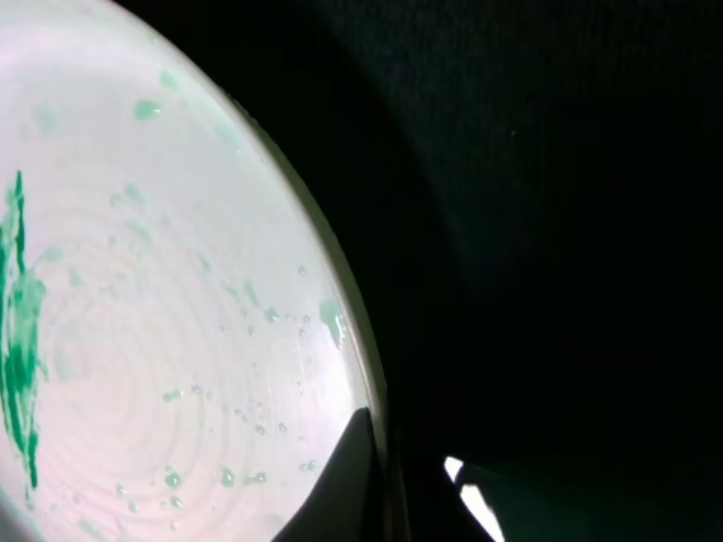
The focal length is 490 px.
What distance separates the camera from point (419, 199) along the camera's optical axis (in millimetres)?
94

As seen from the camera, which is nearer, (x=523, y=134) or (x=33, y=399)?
(x=523, y=134)

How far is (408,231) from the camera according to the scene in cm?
9.6

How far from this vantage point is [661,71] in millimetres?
74

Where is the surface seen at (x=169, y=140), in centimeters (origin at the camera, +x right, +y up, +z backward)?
(-4.1, 2.8, -10.7)

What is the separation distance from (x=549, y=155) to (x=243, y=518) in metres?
0.113

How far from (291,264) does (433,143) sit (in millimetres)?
38

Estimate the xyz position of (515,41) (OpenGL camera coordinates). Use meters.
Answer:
(0.026, 0.039, -0.081)

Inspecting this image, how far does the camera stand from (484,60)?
84mm

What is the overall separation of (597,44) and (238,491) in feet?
0.409

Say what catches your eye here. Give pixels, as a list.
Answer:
- back plate (125, 301)

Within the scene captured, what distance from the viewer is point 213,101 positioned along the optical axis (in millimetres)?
101

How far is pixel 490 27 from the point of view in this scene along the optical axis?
0.271ft

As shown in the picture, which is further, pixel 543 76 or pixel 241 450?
pixel 241 450

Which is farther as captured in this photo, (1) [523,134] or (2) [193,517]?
(2) [193,517]

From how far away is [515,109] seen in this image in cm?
8.4

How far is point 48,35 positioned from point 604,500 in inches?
6.12

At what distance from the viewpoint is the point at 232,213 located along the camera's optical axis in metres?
0.104
